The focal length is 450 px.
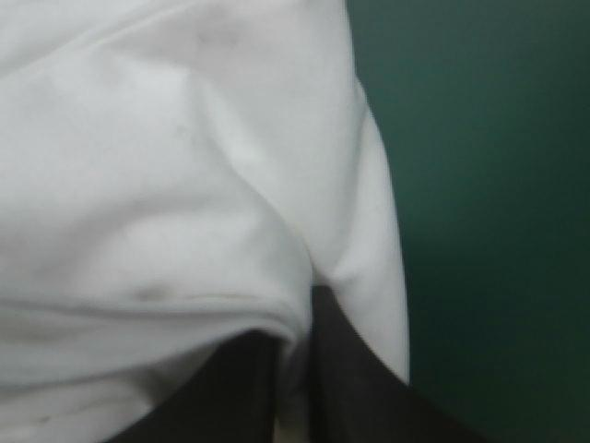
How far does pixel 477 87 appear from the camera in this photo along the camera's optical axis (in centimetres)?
12.8

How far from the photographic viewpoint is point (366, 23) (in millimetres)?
124

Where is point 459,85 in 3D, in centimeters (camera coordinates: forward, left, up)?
(12.8, -4.7, 3.2)

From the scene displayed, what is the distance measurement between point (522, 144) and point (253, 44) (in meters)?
0.080

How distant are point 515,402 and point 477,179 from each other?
2.87 inches

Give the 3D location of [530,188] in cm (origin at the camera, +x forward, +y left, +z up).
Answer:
(13.4, -7.0, 0.3)

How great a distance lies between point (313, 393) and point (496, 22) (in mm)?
107

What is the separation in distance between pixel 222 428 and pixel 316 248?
60 millimetres

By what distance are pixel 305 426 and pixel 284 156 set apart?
6.5 centimetres

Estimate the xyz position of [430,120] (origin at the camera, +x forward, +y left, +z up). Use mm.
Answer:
(129, -40, 22)

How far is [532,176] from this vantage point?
13.3cm

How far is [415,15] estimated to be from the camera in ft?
0.410

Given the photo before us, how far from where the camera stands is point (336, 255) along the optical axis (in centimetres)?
11.7

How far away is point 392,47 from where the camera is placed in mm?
126

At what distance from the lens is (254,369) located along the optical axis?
7.8 cm

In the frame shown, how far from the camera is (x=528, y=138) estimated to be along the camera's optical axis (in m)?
0.131

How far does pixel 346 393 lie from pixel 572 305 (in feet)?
0.339

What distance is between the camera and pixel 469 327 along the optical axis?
0.141m
